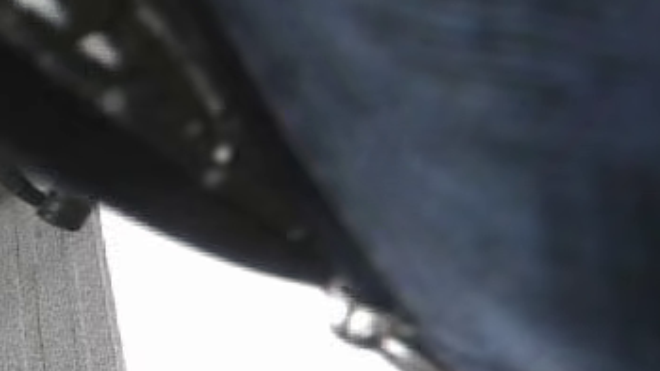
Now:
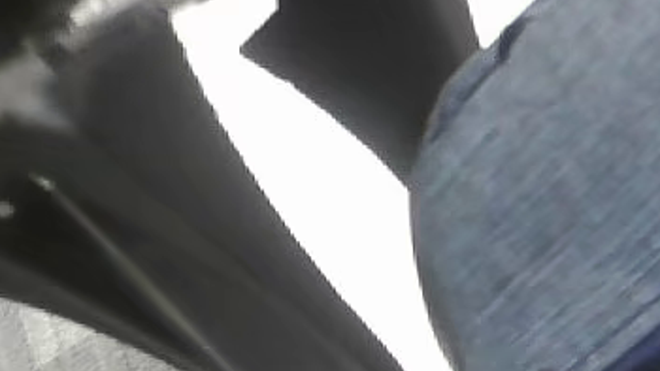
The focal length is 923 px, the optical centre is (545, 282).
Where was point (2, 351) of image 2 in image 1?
out of view
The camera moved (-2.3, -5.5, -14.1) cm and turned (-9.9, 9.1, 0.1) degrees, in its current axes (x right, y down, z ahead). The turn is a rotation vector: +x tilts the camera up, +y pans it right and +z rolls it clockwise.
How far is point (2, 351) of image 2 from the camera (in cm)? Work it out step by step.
Same point in image 1: out of view, so can't triangulate
Depth ≈ 134.3 cm
